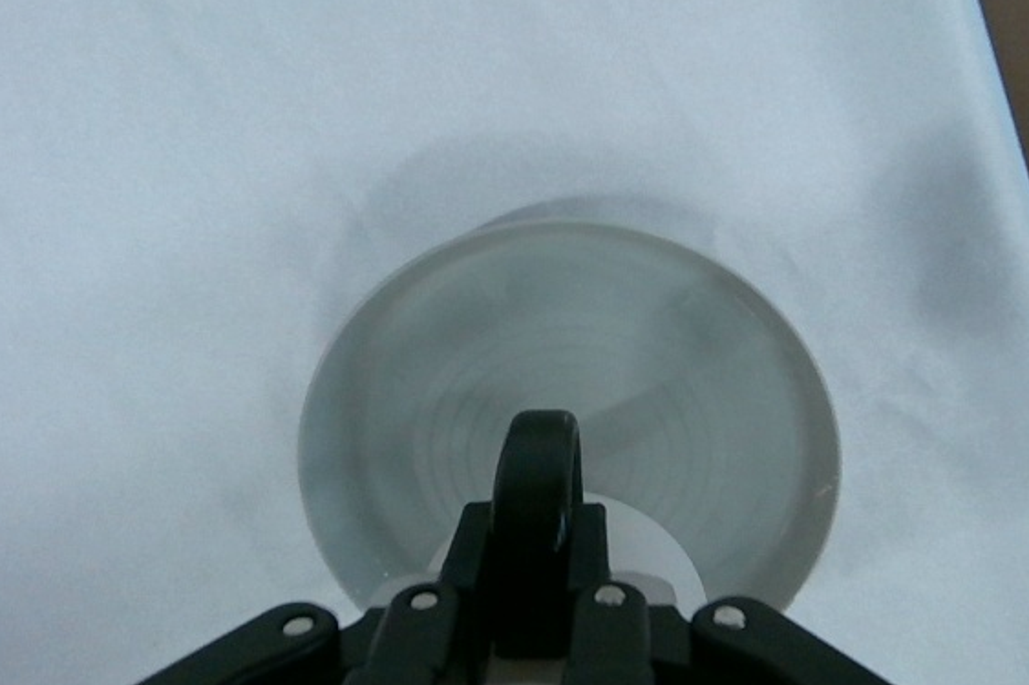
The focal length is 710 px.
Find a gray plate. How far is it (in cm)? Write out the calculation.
Position in the image: (615, 326)
Edges: (304, 413), (832, 415)
Size in the image = sqrt((832 - 304)**2 + (415 - 413)**2) = 528 px
Actual size ~ 18.4 cm
Depth = focal length * actual size / size in the image = 710 * 18.4 / 528 = 24.7 cm
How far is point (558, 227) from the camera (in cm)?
23.5
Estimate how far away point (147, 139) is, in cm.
23.2
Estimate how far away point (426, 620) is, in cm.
11.0
